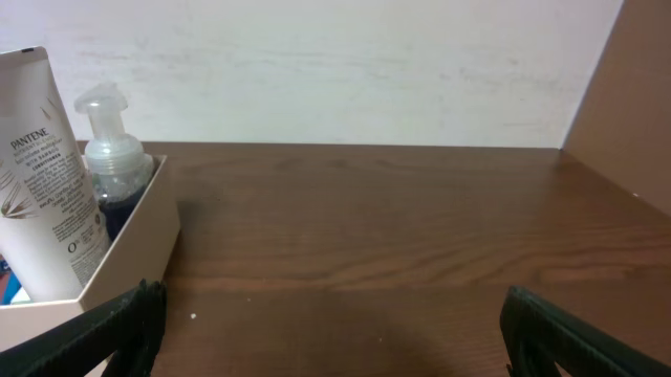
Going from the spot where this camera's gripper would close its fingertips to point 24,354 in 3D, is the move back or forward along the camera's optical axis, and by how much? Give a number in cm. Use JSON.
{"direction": "back", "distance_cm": 3.7}

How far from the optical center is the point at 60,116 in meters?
0.196

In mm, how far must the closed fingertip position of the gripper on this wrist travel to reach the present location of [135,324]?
49

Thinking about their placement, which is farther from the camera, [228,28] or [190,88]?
[190,88]

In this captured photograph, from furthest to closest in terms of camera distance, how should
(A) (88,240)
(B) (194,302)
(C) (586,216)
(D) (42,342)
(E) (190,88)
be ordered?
(E) (190,88) > (C) (586,216) > (B) (194,302) > (A) (88,240) > (D) (42,342)

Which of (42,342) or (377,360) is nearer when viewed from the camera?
(42,342)

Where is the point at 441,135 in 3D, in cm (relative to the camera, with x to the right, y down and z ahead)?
(20.7, -9.7, 64.3)

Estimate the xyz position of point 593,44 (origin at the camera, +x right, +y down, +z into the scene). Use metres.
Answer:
(0.453, -0.247, 0.584)

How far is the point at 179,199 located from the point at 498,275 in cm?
39.1

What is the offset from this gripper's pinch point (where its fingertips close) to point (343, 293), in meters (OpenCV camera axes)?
(0.011, 0.067, 0.228)

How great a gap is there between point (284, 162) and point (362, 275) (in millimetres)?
267

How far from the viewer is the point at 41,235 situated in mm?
183

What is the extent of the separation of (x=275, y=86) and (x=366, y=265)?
0.352 metres

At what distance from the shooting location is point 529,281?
1.153ft

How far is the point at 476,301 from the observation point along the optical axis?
1.064 feet

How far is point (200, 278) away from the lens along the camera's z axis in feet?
1.075

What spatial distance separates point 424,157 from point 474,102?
141 mm

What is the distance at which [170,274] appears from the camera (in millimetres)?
329

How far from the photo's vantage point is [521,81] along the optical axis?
1.982 feet

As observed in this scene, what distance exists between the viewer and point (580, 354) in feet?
0.217

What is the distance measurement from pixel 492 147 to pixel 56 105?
66.9 cm

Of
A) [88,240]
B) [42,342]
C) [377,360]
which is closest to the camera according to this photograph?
[42,342]

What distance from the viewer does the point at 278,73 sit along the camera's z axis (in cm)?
55.8

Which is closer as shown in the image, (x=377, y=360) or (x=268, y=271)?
(x=377, y=360)

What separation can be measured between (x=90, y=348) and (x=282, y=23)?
53.5cm

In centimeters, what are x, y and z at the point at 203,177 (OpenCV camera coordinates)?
(-18.6, -1.3, 49.4)

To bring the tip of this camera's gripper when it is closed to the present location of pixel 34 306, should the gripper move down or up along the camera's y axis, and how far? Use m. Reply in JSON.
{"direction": "down", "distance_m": 0.029}
